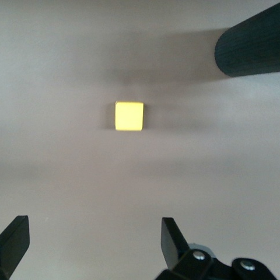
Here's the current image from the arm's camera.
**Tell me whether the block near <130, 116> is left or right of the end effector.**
right

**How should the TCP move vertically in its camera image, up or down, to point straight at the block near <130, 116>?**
up

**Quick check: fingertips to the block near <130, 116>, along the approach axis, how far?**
around 0.258 m

